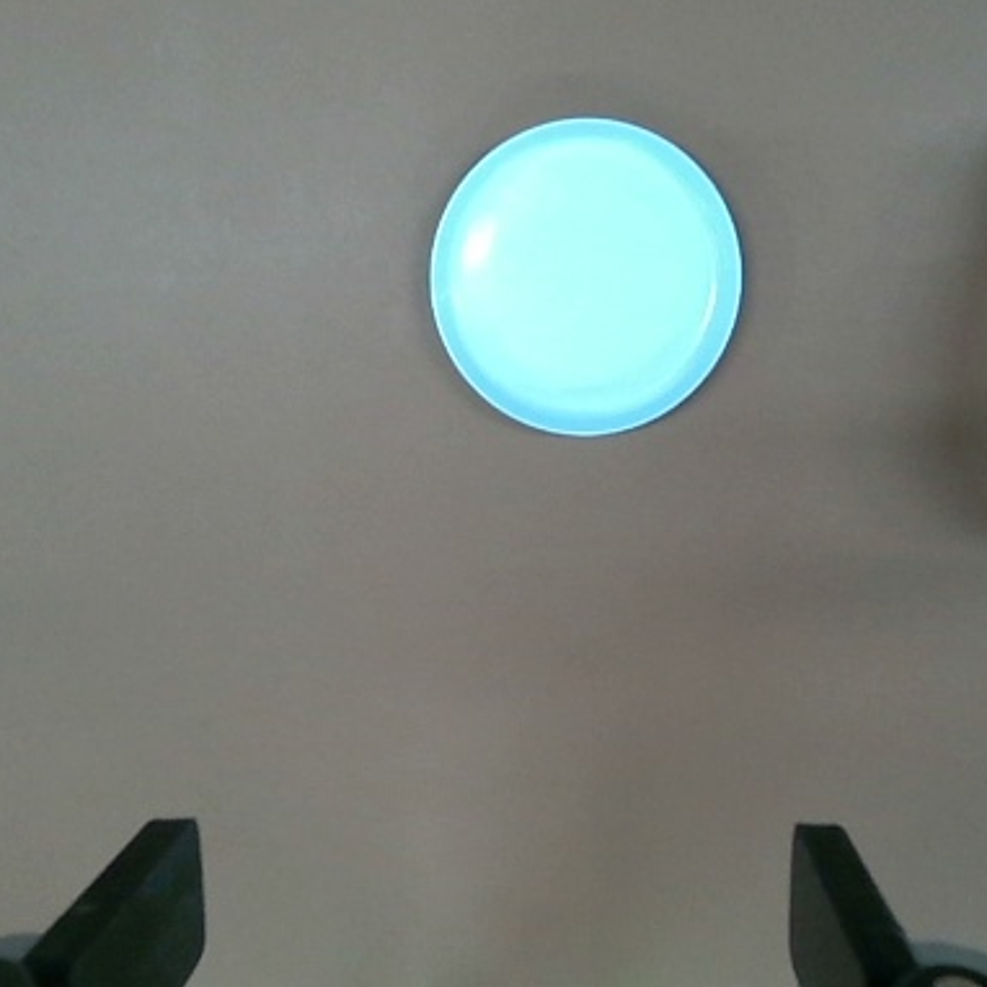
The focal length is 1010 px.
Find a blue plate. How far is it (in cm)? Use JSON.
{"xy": [587, 246], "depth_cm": 60.2}
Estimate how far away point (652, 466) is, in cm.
63.6
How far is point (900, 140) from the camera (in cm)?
59.4
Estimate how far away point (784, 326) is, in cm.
61.7
